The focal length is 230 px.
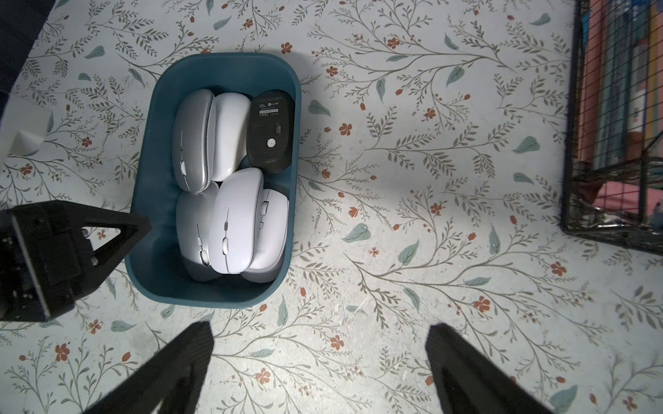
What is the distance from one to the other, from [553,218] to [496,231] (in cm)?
6.5

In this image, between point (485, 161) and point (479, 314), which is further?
point (485, 161)

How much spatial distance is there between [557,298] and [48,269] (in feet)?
1.46

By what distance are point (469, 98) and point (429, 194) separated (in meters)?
0.13

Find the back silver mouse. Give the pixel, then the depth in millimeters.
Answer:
(191, 139), 256 millimeters

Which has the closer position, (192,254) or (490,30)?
(192,254)

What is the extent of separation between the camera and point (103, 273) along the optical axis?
0.599 feet

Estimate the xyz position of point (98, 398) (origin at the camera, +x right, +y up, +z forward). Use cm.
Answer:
(-25.6, -20.8, 26.5)

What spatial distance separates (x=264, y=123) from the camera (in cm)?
27.1

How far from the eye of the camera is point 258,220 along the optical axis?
0.24 meters

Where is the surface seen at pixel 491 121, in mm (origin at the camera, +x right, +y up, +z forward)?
(207, 94, 285)

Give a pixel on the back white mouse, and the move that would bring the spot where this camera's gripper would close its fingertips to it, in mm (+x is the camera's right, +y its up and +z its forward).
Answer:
(229, 136), offset (-111, 125, 181)

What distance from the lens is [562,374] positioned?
237 mm

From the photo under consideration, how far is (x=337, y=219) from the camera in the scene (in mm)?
278

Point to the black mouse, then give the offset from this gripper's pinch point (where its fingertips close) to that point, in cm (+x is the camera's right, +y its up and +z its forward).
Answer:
(270,132), offset (-6.0, 12.7, 17.2)

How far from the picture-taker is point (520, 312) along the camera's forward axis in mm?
249

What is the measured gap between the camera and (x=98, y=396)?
265 millimetres

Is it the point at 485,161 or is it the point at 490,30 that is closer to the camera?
the point at 485,161

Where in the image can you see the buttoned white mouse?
(274, 215)

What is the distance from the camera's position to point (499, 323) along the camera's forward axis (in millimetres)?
249

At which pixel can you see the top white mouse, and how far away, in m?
[235,222], 0.235 m

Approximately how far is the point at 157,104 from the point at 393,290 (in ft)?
1.06
